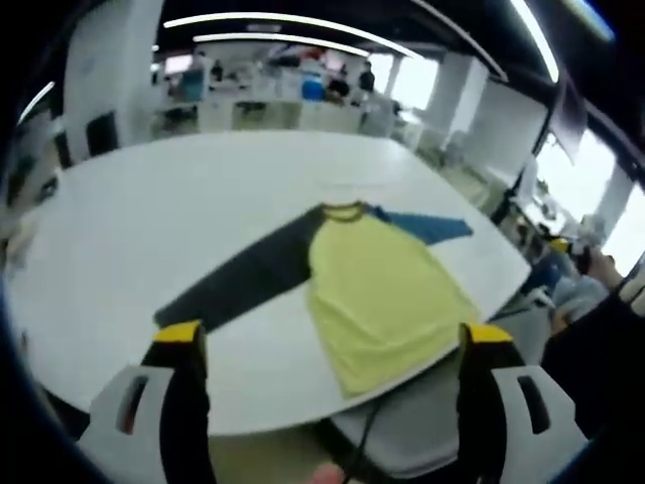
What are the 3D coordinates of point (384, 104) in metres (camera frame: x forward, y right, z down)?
(2.088, 0.615, -1.521)

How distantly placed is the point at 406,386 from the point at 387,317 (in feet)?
0.455

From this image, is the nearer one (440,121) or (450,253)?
(450,253)

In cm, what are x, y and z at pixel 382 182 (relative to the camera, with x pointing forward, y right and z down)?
(78.5, 19.5, -20.7)

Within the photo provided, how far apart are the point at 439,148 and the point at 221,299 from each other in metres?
4.306

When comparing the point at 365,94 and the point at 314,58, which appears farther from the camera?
the point at 314,58

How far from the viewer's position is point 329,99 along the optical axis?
7.383 ft

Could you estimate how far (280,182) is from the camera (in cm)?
63.4

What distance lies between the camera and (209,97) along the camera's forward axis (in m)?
1.735

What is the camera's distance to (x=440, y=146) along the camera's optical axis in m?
3.526

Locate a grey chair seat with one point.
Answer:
(423, 429)

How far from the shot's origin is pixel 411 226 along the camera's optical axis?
60.5 centimetres

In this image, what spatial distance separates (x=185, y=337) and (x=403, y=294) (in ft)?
1.343

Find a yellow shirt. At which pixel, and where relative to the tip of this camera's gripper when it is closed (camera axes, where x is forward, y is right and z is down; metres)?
(378, 292), offset (0.283, 0.096, 0.061)

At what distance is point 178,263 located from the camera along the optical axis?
34.9 cm

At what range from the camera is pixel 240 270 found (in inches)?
14.82

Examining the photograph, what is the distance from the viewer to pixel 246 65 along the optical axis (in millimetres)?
4096

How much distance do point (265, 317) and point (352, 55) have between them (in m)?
6.981

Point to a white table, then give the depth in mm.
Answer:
(151, 202), 449 mm

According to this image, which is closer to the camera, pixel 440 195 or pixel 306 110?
pixel 440 195
